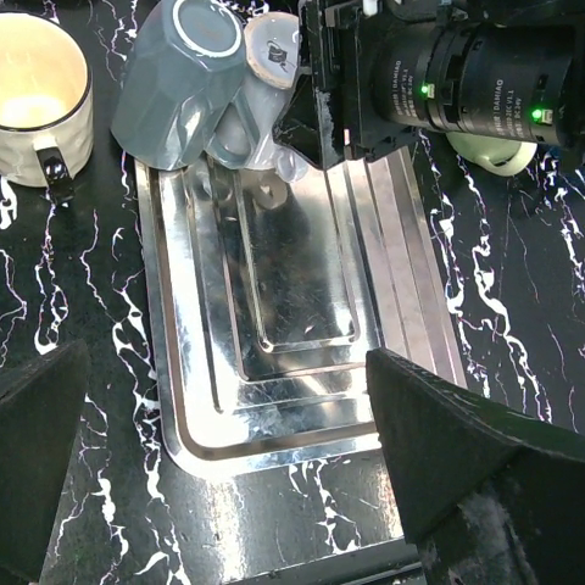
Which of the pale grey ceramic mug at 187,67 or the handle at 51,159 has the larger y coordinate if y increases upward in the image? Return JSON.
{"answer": "the pale grey ceramic mug"}
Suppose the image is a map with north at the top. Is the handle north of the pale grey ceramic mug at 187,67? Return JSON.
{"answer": "no"}
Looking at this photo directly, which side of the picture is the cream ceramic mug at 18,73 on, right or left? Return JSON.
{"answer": "left"}
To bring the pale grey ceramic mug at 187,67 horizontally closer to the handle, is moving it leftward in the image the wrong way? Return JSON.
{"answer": "no"}
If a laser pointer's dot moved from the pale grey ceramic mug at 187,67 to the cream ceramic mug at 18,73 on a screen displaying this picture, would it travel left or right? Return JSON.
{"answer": "left"}
